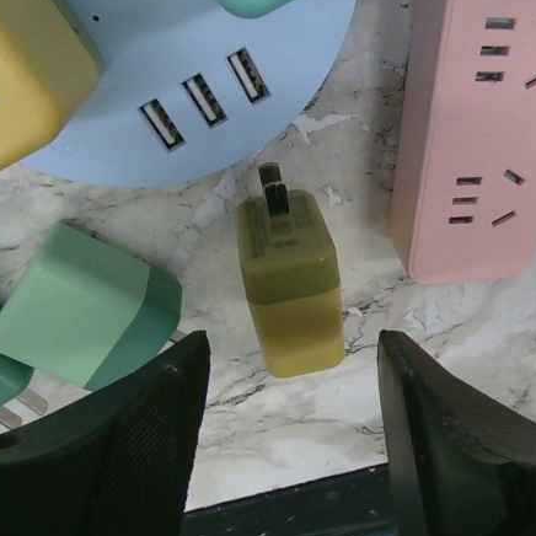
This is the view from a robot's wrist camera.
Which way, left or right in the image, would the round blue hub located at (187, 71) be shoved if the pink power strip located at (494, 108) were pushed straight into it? Left.
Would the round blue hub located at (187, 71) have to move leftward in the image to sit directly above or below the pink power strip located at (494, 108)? No.
